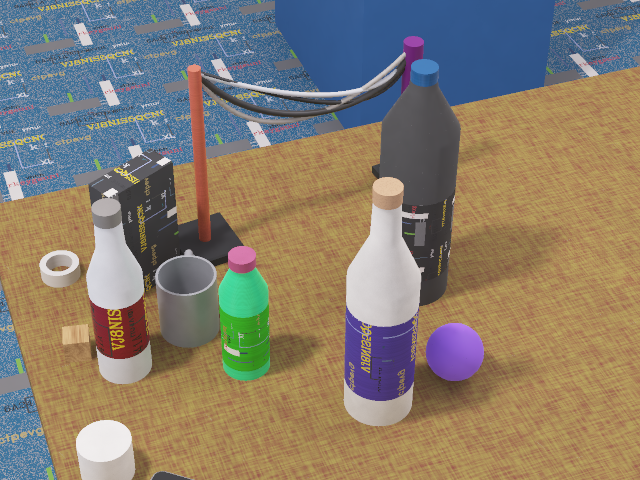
Looking through the camera, the bottle at (117, 300) is about 1.4 metres away.
The spot at pixel (167, 219) lies at roughly 1.6 metres from the camera.
The cylinder at (105, 451) is at a depth of 1.4 metres.
